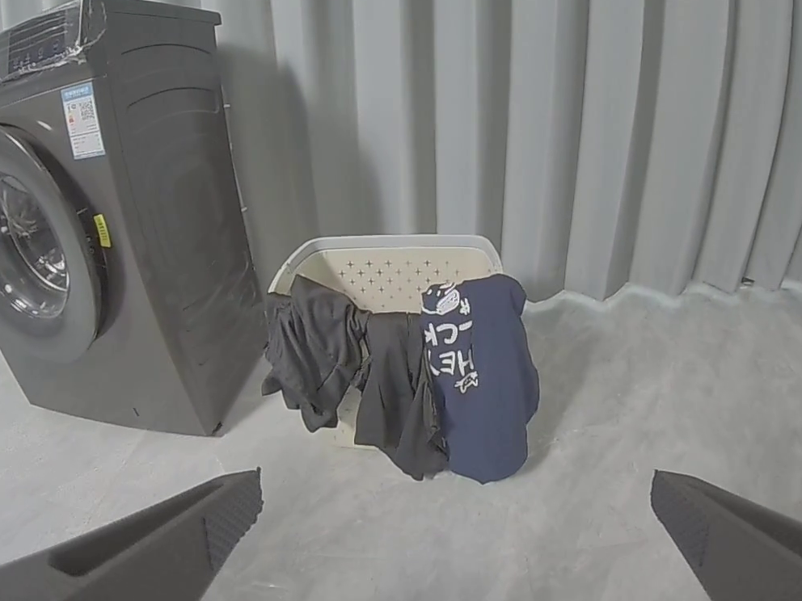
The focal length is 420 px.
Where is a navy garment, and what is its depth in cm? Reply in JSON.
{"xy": [474, 332], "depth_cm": 59.8}
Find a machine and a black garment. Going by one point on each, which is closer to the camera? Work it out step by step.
Machine: pixel (75, 138), depth: about 49.3 cm
Black garment: pixel (398, 405), depth: about 63.5 cm
Comparison: 49.3 < 63.5
Answer: machine
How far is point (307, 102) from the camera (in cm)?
95.1
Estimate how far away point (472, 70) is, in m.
0.94
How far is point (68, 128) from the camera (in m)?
0.48
